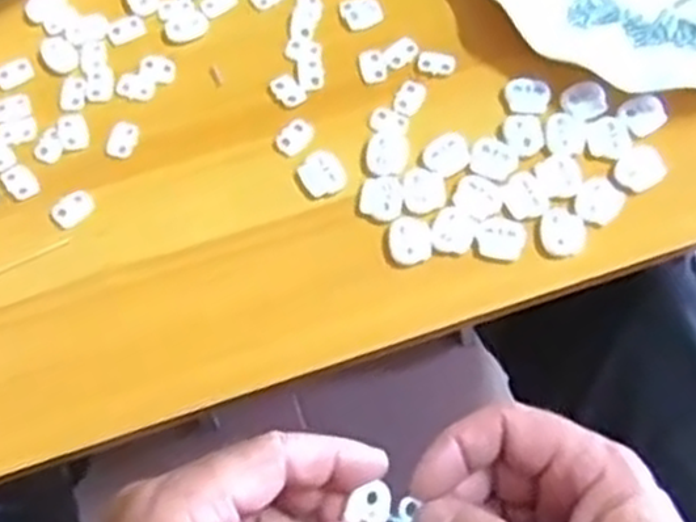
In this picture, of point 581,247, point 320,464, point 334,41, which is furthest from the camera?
point 334,41

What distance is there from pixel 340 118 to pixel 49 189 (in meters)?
0.148

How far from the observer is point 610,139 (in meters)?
0.457

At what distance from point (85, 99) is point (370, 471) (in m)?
0.248

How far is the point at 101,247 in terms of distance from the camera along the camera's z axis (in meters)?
0.443

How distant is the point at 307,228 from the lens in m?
0.446

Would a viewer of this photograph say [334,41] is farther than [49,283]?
Yes

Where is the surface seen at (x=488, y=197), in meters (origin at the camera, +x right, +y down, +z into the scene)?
(0.066, -0.030, 0.447)

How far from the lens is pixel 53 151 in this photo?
465mm

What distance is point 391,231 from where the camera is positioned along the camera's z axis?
1.452 ft

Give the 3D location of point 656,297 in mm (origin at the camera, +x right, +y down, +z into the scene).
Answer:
(159, 18, 493)

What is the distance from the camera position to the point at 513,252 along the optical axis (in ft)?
1.439

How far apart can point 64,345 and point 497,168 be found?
217 millimetres

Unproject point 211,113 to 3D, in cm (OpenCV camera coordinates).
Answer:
(-6.9, -7.5, 47.3)

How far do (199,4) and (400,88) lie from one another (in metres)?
0.120

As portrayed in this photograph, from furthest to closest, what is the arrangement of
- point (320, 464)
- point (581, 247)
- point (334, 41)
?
point (334, 41) → point (581, 247) → point (320, 464)

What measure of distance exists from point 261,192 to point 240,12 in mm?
108

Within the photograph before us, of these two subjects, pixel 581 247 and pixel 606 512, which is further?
pixel 581 247

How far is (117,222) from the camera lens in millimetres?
449

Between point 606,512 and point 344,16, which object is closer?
point 606,512

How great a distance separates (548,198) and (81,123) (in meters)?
0.235

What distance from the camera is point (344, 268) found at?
1.438ft

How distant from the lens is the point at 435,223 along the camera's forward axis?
0.443 metres
